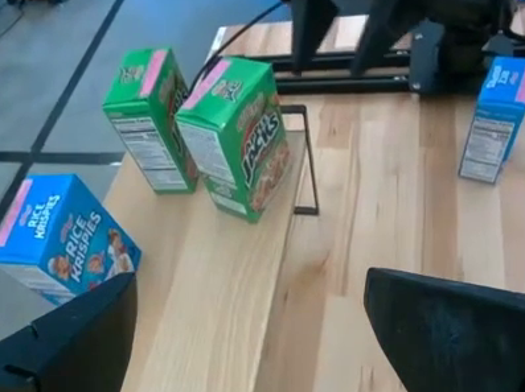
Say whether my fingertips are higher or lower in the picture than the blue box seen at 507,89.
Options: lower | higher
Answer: lower
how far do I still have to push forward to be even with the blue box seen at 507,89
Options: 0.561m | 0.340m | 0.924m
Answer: 0.340m
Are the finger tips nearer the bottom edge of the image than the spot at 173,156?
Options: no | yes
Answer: yes
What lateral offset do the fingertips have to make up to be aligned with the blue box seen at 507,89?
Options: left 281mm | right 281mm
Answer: right 281mm
